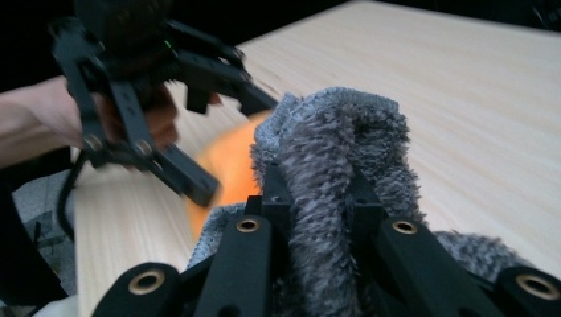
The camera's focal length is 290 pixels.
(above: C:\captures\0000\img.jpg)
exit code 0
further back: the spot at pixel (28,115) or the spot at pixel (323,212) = spot at pixel (28,115)
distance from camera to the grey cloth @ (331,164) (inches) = 3
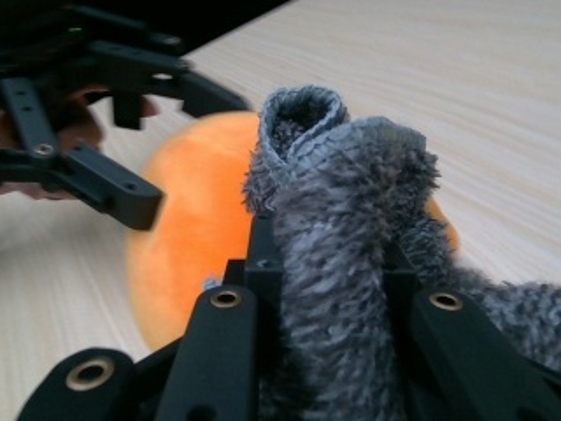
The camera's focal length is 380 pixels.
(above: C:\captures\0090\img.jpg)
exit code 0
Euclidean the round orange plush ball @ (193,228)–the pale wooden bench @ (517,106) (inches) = 10
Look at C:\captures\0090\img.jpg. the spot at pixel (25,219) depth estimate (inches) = 13
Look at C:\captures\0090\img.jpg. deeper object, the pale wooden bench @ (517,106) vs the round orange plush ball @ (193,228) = pale wooden bench
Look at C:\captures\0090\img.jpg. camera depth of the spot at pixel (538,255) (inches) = 7
